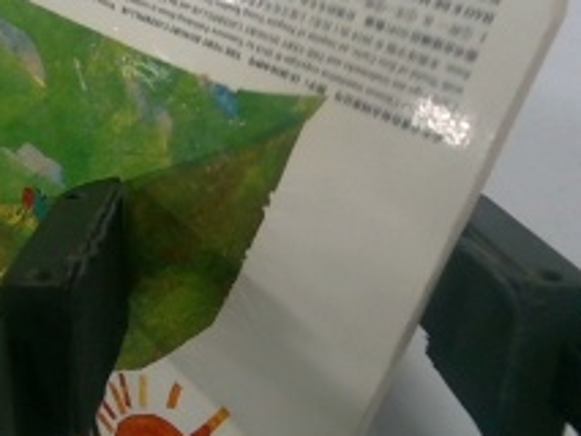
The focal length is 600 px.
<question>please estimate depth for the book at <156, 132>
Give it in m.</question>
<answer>0.081 meters</answer>
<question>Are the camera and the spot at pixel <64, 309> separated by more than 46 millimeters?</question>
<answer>yes</answer>
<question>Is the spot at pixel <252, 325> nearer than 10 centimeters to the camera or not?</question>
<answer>yes</answer>
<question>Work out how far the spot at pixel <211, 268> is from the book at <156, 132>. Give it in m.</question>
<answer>0.021 meters</answer>
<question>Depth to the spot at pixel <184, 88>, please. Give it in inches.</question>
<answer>3.0 inches</answer>
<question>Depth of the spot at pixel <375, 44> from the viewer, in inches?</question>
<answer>2.5 inches</answer>
